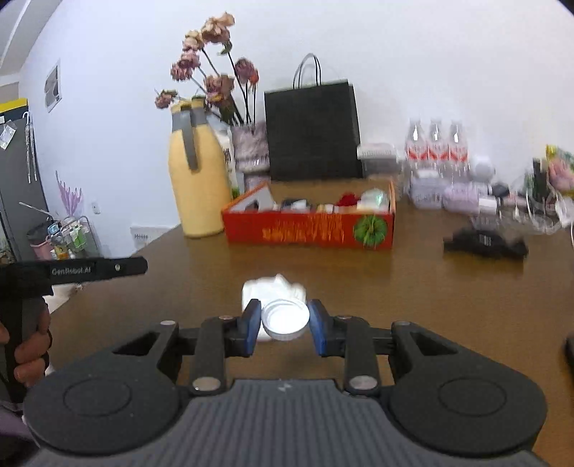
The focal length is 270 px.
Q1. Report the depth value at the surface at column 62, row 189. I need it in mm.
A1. Approx. 1568 millimeters.

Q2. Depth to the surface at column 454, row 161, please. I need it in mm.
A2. Approx. 600 millimeters.

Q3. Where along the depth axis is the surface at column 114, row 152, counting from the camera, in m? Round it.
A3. Approx. 1.15 meters.

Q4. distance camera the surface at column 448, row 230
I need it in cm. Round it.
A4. Approx. 47 centimeters.

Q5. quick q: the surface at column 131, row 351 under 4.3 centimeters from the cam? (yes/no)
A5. No.

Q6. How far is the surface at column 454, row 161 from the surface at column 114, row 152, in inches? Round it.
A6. Approx. 59 inches.

